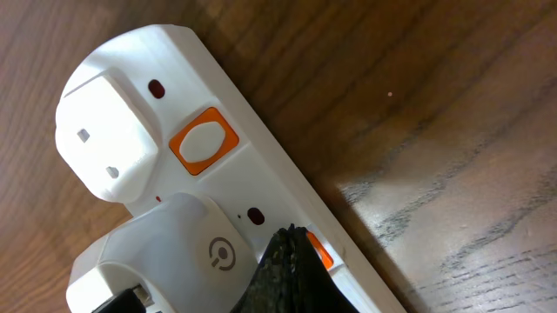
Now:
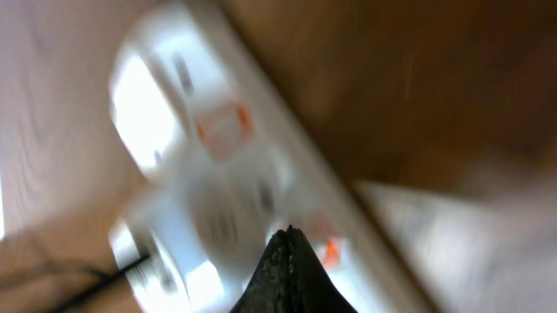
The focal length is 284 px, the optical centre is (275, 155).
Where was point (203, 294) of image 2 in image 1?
out of view
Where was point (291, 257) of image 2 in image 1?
on the gripper
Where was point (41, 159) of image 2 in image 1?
out of view
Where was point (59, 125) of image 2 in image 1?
out of view
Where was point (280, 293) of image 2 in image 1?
on the gripper
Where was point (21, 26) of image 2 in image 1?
out of view
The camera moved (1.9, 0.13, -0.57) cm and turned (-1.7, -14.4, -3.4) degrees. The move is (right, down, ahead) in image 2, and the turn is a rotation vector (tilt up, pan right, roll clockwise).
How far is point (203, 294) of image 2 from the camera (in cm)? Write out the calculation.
Same point in image 1: out of view, so can't triangulate
Estimated depth: about 8.1 cm
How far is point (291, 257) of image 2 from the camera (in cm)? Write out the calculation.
Same point in image 1: it moves with the camera, so can't triangulate
Estimated depth: about 7.7 cm
